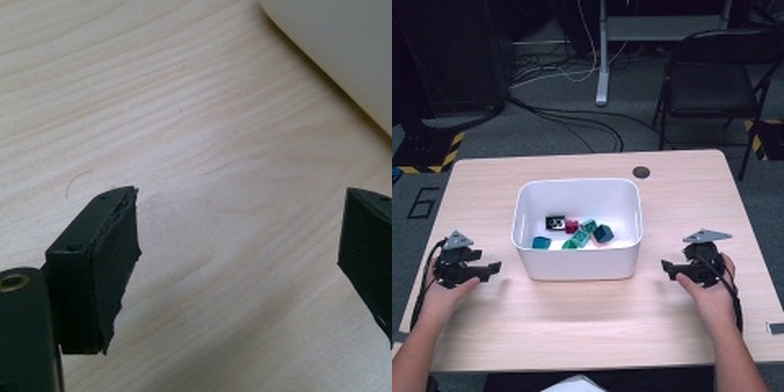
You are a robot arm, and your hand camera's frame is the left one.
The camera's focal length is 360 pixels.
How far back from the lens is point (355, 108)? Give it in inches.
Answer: The z-distance from the camera to point (355, 108) is 6.4in.
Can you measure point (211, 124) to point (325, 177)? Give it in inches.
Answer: The distance of point (211, 124) from point (325, 177) is about 2.1in.
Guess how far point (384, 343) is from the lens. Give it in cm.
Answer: The estimated depth of point (384, 343) from the camera is 11.5cm.
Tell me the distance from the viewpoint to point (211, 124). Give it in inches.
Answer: Point (211, 124) is at a depth of 6.2in.
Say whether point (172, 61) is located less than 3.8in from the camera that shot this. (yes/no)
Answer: No.
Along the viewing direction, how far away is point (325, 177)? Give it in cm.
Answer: Seen from the camera, point (325, 177) lies at a depth of 14.5cm.
